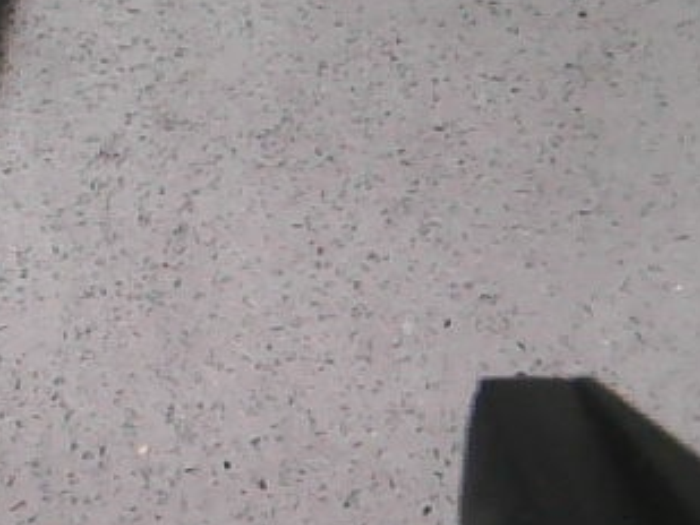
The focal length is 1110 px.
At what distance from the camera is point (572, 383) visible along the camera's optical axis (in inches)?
4.32

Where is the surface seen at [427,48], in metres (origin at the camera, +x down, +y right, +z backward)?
(-0.072, 0.026, -0.379)

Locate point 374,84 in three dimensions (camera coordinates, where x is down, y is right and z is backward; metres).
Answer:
(-0.059, 0.008, -0.369)

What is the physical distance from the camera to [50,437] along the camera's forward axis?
29.5 cm

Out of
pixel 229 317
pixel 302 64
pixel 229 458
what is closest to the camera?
pixel 229 458

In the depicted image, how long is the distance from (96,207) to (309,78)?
0.279 feet

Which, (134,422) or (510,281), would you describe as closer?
(134,422)

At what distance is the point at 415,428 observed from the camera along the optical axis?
1.016 feet

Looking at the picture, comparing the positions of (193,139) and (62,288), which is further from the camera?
(193,139)

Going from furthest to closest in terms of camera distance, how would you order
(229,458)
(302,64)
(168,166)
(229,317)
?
(302,64) → (168,166) → (229,317) → (229,458)

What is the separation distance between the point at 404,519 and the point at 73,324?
10.3 cm

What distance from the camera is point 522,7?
0.394 meters

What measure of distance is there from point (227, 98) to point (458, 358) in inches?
4.39

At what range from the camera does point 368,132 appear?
1.176 feet

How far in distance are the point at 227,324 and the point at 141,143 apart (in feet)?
0.225

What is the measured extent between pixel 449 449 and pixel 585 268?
7.3 cm

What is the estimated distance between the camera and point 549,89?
376mm

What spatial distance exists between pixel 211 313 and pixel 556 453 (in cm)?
22.6

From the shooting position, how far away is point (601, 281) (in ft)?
1.118

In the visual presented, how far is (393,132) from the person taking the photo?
14.16 inches

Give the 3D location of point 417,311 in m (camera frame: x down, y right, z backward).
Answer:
(0.014, 0.019, -0.328)

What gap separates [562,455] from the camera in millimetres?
100

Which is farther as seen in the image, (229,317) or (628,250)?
(628,250)
